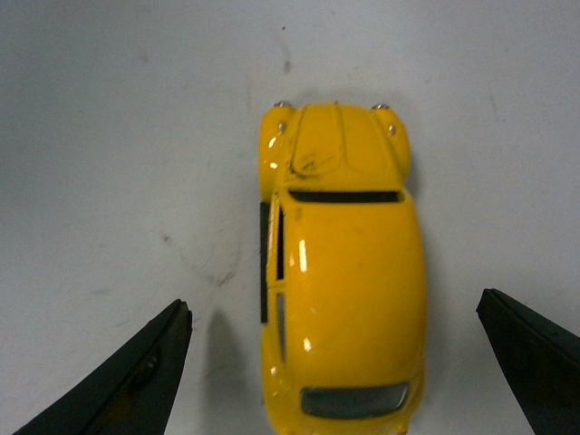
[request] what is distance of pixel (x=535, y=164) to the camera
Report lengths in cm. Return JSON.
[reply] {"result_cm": 14.5}
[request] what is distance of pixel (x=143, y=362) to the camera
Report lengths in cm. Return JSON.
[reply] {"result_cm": 7.3}
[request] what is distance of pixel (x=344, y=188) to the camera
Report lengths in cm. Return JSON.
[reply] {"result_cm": 9.0}
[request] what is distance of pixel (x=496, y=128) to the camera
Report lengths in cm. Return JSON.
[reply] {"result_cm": 14.8}
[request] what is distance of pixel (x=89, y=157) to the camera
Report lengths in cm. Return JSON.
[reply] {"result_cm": 12.4}
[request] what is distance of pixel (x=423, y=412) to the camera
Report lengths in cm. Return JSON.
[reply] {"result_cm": 11.7}
